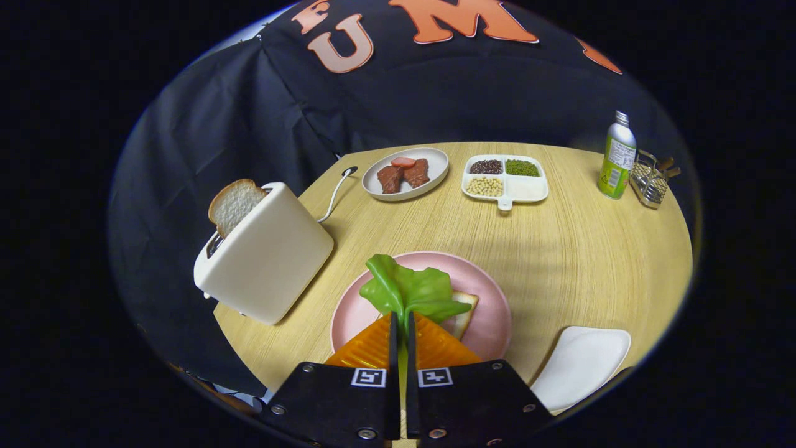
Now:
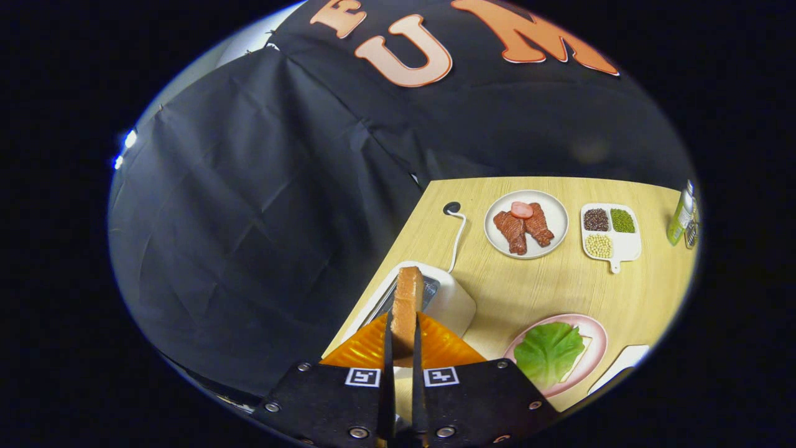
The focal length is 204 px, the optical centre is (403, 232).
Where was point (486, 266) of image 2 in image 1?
[357, 211]
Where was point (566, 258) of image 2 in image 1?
[443, 200]
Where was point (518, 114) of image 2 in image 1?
[427, 89]
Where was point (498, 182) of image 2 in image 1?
[399, 150]
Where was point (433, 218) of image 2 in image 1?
[331, 180]
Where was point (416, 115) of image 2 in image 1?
[343, 97]
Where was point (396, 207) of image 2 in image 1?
hidden
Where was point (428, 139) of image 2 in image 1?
[350, 119]
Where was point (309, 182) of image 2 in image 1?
[241, 153]
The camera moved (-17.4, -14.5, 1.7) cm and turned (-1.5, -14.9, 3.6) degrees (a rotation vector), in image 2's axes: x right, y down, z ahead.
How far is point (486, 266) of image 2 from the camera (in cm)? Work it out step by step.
Same point in image 1: (357, 211)
Lens distortion: too large to triangulate
Estimated depth: about 42.3 cm
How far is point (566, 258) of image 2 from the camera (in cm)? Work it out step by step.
Same point in image 1: (443, 200)
Lens distortion: too large to triangulate
Estimated depth: about 31.9 cm
